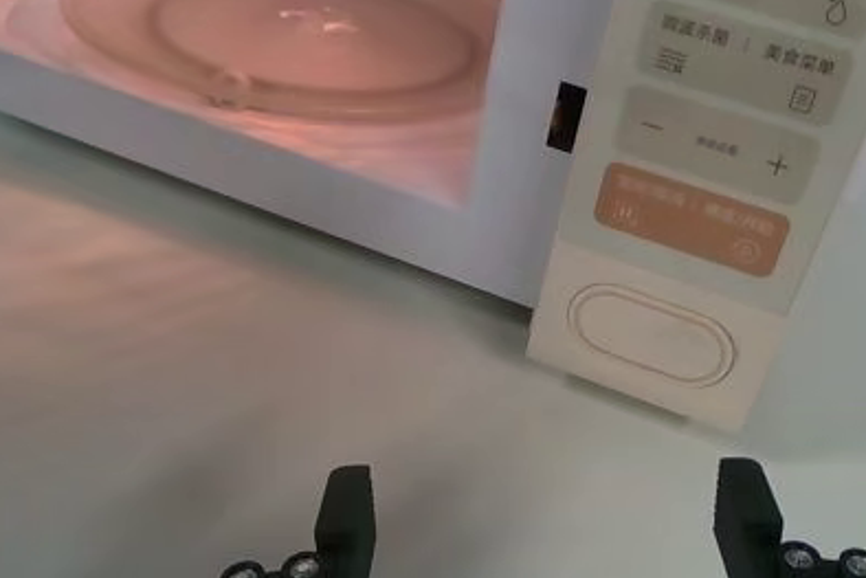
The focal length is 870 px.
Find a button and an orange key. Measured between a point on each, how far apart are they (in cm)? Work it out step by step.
Button: at (649, 335), depth ≈ 29.6 cm
Orange key: at (693, 225), depth ≈ 27.4 cm
Difference across the image ≈ 3.9 cm
Depth difference = 29.6 - 27.4 = 2.2 cm
Straight-line distance = √(difference across the image² + depth difference²) = √(3.9² + 2.2²) = 4.5 cm
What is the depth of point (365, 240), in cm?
35.5
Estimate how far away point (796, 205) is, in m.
0.26
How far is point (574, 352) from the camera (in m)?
0.31
